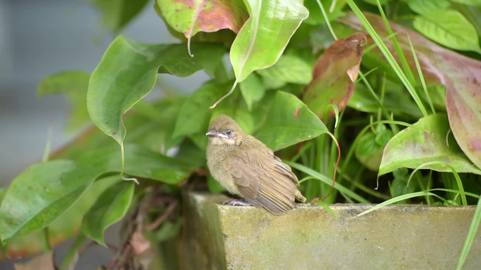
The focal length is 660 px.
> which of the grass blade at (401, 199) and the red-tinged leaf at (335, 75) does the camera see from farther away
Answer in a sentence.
The farther one is the red-tinged leaf.
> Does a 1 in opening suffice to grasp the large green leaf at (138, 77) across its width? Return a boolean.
false
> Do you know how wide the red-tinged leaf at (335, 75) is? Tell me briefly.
The red-tinged leaf at (335, 75): about 1.8 in.
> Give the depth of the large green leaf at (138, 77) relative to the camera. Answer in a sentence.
Its depth is about 26.3 in.
